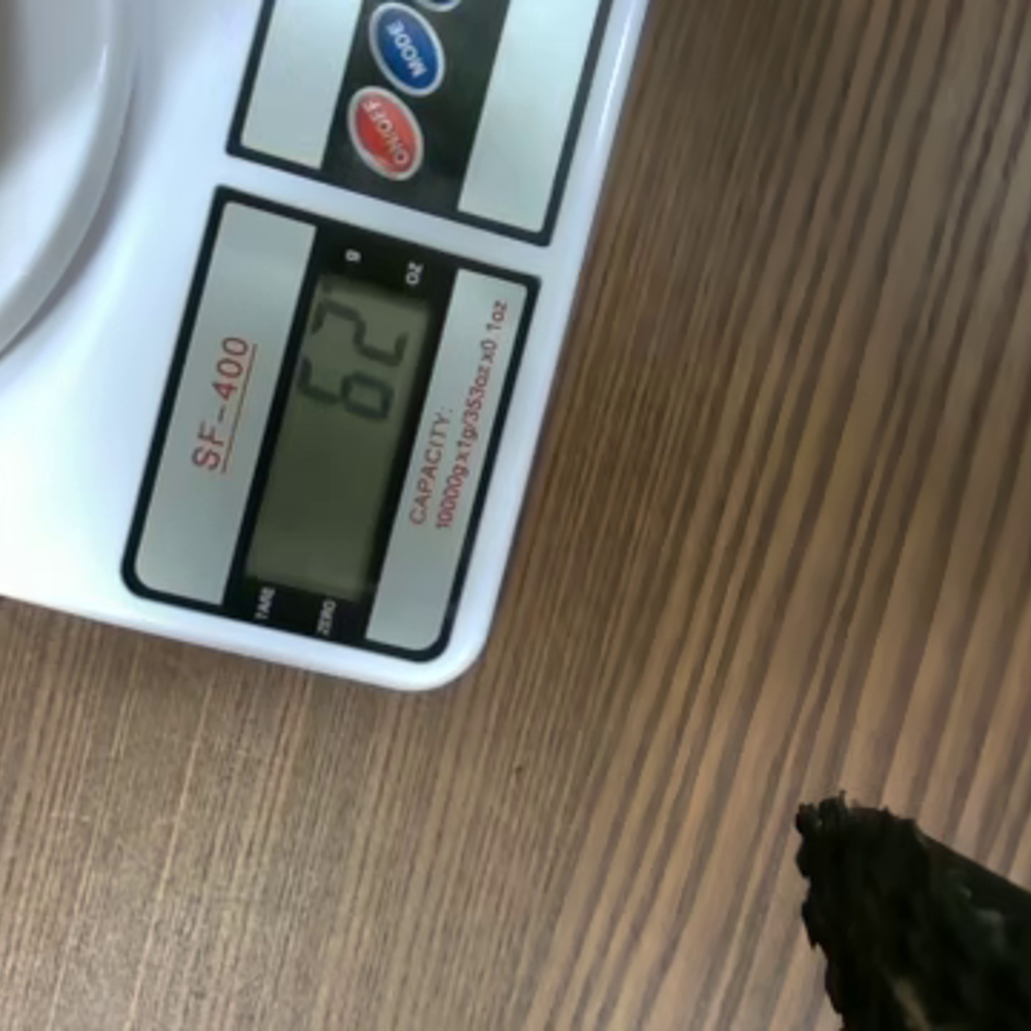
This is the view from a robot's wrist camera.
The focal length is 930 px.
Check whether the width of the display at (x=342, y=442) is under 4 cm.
Yes.

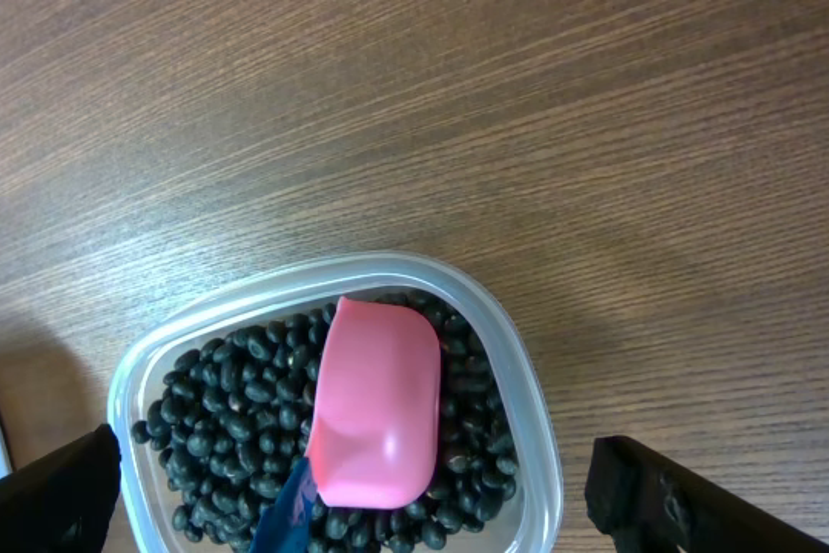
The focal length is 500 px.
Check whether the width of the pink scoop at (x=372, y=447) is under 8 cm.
Yes.

